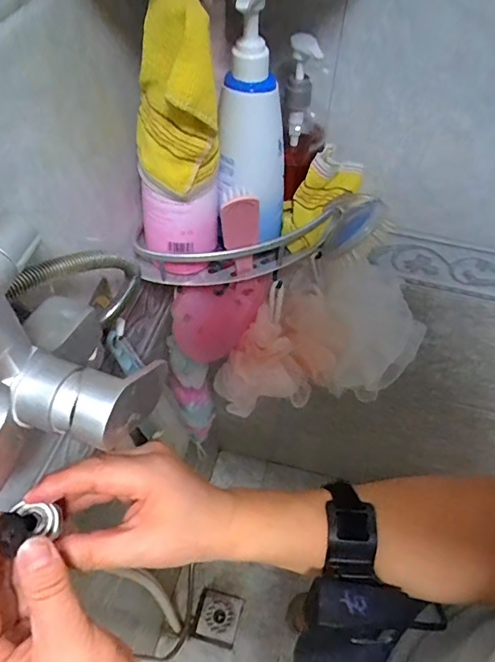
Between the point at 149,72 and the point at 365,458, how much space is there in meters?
1.008

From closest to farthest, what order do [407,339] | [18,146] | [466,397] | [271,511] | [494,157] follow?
1. [18,146]
2. [271,511]
3. [494,157]
4. [407,339]
5. [466,397]

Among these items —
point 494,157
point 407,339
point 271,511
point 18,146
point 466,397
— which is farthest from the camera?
point 466,397

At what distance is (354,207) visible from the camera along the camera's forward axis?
45.6 centimetres

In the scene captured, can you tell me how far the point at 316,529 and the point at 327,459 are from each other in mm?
912

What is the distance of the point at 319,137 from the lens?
458 mm

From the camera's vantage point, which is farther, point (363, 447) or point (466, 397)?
point (363, 447)

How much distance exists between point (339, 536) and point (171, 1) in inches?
14.87

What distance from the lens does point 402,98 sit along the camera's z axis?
1.358 feet

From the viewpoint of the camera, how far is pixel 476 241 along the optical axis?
0.528 meters

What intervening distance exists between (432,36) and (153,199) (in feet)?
0.837

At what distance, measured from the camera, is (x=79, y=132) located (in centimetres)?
34.8

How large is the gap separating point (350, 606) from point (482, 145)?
406 mm

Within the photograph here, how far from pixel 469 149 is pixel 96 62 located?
13.27 inches

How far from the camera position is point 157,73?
330 mm

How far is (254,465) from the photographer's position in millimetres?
1314

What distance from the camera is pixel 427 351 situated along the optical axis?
2.413 ft

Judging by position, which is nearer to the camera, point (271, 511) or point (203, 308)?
point (271, 511)

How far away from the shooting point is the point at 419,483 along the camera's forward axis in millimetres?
369

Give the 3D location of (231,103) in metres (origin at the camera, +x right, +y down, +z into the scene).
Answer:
(-0.013, -0.181, 0.365)

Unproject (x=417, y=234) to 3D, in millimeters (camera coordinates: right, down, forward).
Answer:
(205, -116, 546)

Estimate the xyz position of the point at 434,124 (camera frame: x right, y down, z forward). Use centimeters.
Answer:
(17.3, -19.1, 41.7)

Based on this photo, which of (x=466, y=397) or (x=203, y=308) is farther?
(x=466, y=397)
